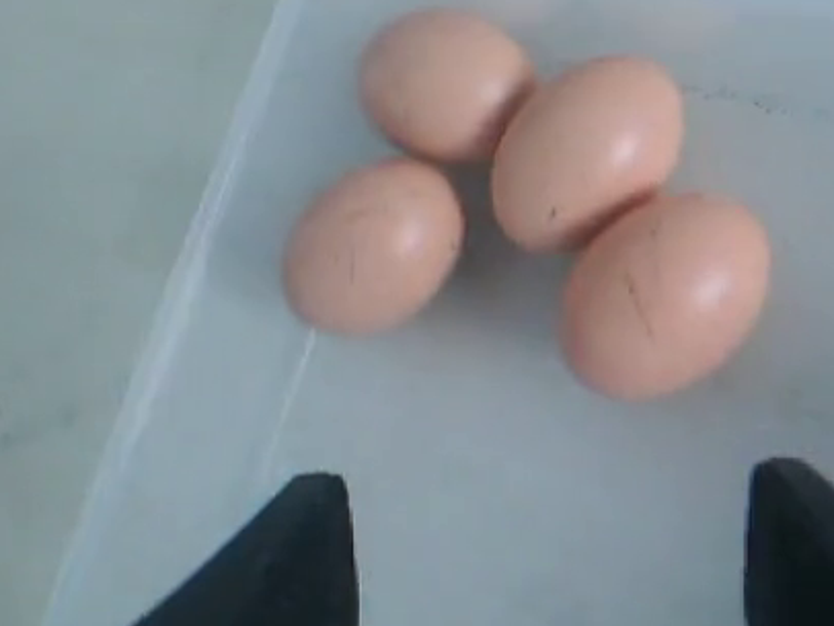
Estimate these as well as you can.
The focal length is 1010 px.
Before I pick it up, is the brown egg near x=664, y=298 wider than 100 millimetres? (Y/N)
N
